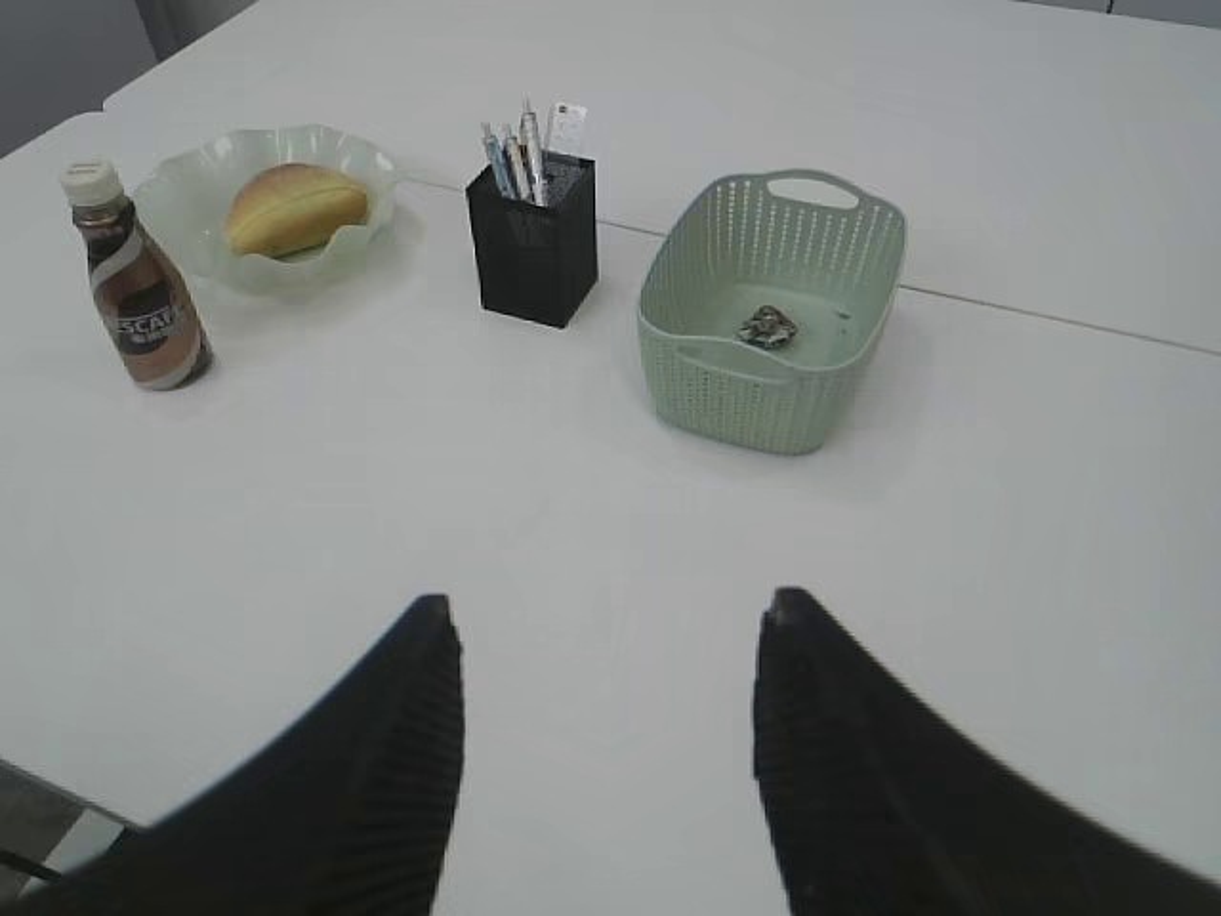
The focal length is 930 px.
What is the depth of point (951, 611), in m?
0.537
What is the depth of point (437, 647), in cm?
10.2
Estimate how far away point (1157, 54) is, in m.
1.026
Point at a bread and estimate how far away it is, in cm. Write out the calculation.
Location: (290, 208)
Edges: (225, 225), (363, 187)
Size in the image = sqrt((363 - 225)**2 + (225 - 187)**2) = 143 px
Real size ~ 11.3 cm
Distance = focal length * real size / size in the image = 930 * 11.3 / 143 = 73.5 cm
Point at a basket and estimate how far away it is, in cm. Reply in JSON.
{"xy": [748, 249], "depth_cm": 73.7}
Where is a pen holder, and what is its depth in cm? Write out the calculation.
Location: (537, 252)
Edges: (473, 243), (596, 238)
Size in the image = sqrt((596 - 473)**2 + (243 - 238)**2) = 123 px
Real size ~ 9.5 cm
Distance = focal length * real size / size in the image = 930 * 9.5 / 123 = 71.8 cm
